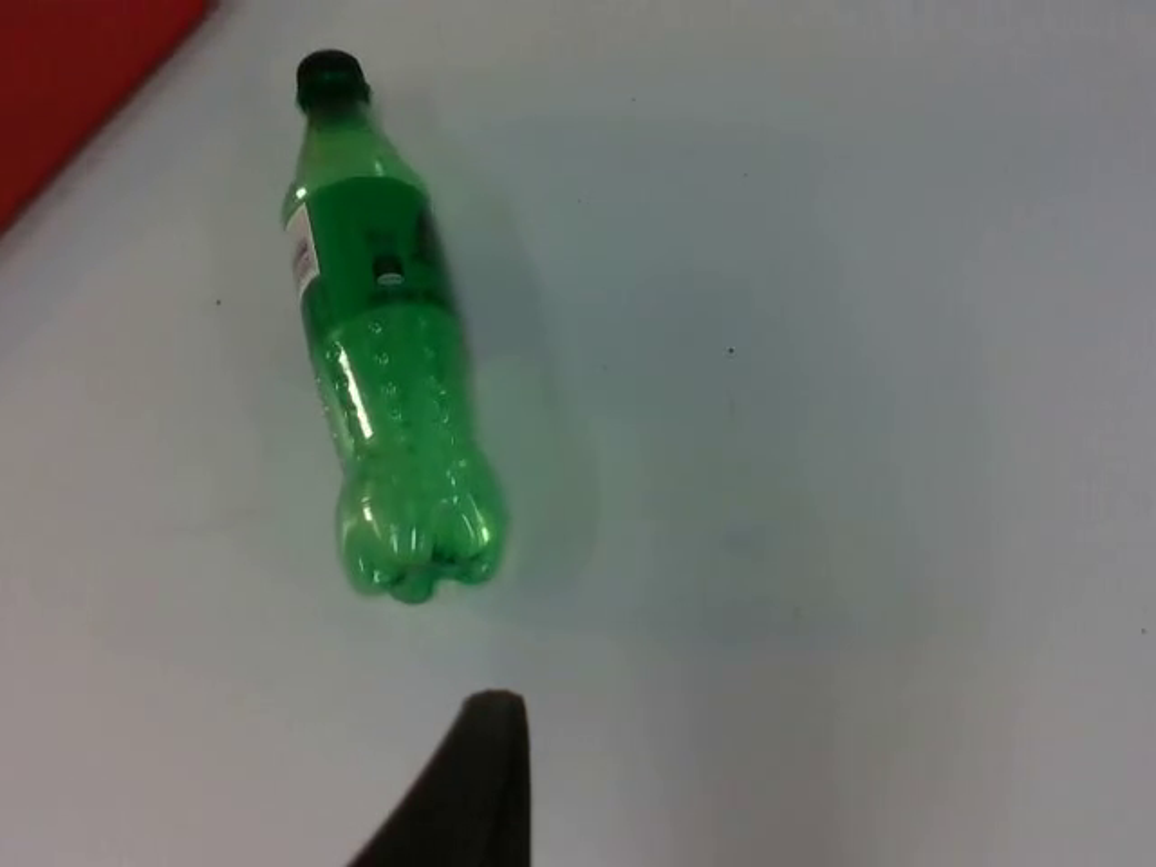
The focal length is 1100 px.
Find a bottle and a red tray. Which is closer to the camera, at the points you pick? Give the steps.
Bottle: pixel (419, 504), depth ~ 37.8 cm
Red tray: pixel (74, 55), depth ~ 52.5 cm
Compare the depths: 37.8 < 52.5
Answer: bottle
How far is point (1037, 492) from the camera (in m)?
0.427
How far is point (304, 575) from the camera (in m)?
0.426
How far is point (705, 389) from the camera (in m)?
0.450
